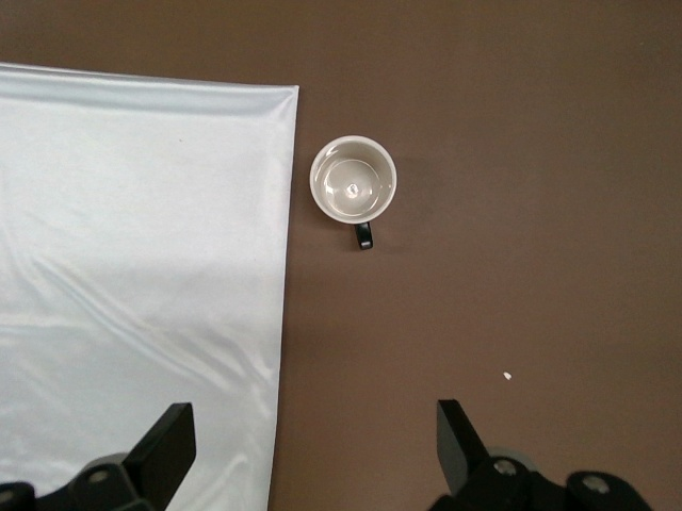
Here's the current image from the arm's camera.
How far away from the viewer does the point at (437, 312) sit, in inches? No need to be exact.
21 inches

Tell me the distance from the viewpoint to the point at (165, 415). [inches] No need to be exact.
5 inches

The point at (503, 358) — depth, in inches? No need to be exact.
21 inches

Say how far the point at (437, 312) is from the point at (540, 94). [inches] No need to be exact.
12 inches

